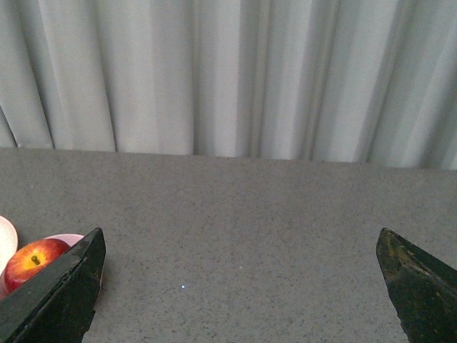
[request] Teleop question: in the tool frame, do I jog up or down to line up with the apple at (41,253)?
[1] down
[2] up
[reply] 1
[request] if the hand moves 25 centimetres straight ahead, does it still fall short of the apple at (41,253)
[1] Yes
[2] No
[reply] 2
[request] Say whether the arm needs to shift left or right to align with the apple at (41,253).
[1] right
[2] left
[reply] 2
